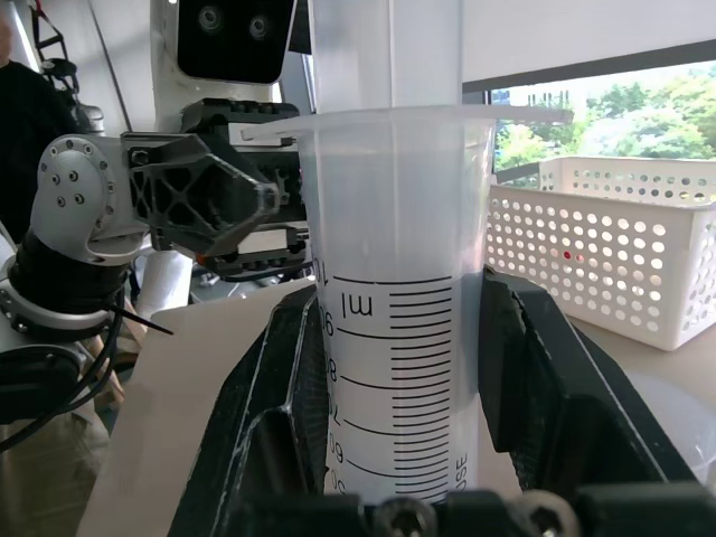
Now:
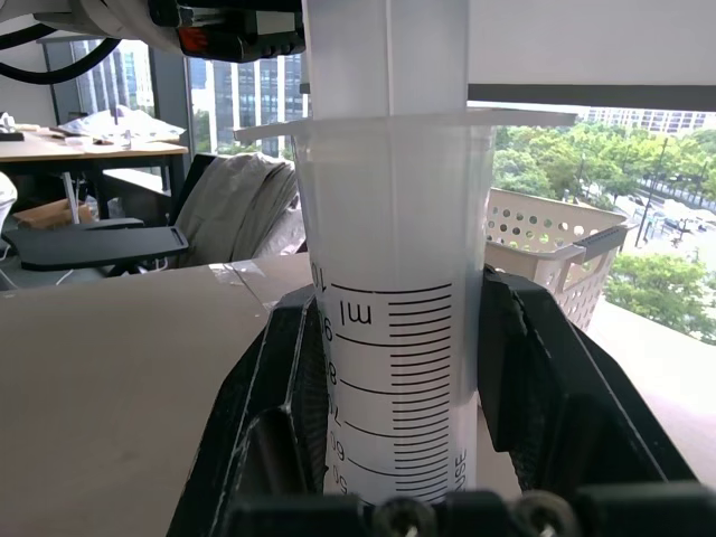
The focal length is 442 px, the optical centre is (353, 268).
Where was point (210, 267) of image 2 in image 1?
hidden
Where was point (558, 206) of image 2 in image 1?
[707, 164]
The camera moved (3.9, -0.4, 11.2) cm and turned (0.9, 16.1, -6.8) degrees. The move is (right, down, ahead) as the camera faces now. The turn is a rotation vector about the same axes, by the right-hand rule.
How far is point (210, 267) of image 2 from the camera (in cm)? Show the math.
Same point in image 1: hidden, so can't triangulate
Depth ≈ 56.3 cm
